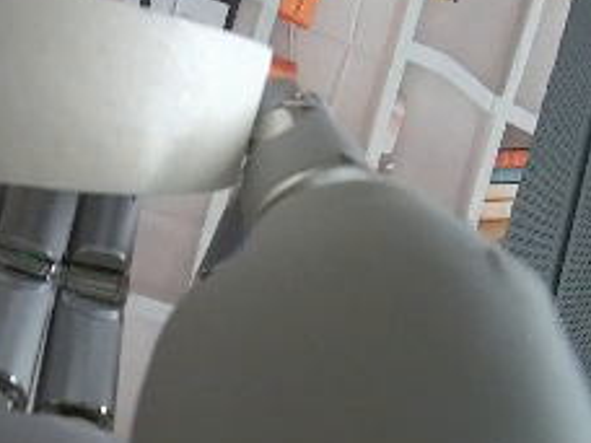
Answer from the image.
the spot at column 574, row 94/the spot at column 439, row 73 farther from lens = spot at column 574, row 94
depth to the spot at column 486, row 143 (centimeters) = 78
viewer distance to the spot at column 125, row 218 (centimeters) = 13
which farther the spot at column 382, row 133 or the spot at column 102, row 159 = spot at column 382, row 133
